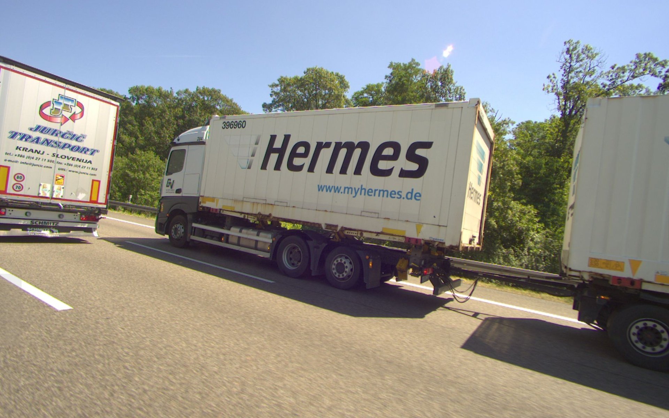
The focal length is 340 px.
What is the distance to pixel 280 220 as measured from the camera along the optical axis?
9.64m

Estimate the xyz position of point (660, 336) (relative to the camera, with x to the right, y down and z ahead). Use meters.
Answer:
(4.62, 1.62, 4.90)

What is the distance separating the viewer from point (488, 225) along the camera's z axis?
604 centimetres

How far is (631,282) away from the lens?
5000mm

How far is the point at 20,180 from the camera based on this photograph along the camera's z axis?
6886 millimetres

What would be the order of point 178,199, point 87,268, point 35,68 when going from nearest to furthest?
point 87,268 → point 35,68 → point 178,199

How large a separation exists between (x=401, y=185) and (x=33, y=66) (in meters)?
7.72

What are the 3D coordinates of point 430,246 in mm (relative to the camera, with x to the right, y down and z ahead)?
(1806, 514, 6573)

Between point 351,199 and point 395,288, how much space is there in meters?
2.03

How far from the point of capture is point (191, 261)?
8.53 m

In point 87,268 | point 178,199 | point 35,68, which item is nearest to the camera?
point 87,268

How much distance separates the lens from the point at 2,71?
22.1 feet

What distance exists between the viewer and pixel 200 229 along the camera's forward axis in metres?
10.1

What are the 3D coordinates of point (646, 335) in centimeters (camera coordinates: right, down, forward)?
(573, 208, 635)

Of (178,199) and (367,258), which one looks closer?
(367,258)

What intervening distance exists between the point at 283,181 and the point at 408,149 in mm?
3235

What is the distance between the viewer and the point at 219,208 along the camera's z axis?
9689 mm

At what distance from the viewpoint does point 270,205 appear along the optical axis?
28.5ft

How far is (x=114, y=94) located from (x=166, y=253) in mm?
3992

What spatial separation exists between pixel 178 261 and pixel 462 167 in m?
6.81

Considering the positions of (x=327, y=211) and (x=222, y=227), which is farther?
(x=222, y=227)

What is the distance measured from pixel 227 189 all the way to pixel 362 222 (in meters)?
4.34

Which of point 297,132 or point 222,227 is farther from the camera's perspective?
point 222,227
